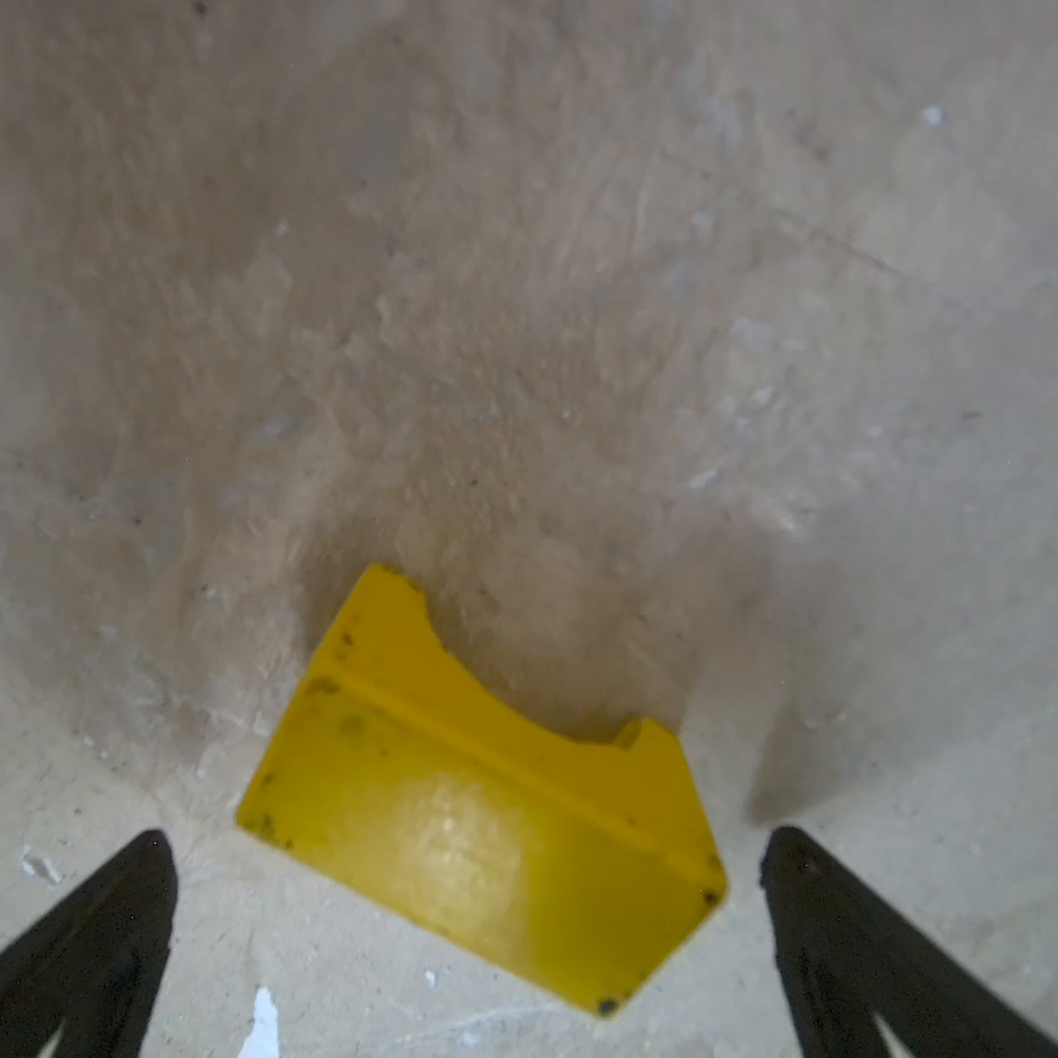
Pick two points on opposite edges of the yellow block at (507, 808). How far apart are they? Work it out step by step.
True size ≈ 5.7 cm
Edges: (299, 689), (701, 920)
Size in pixels = √((701 − 299)² + (920 − 689)²) = 464 px
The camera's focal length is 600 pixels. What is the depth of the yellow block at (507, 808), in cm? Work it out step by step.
Depth = focal length × true size ÷ size in pixels = 600 × 5.7 ÷ 464 = 7.4 cm
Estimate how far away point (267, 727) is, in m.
0.11
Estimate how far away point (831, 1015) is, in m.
0.08
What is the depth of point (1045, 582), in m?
0.09
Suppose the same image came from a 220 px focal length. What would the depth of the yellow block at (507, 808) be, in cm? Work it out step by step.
Depth = focal length × true size ÷ size in pixels = 220 × 5.7 ÷ 464 = 2.7 cm
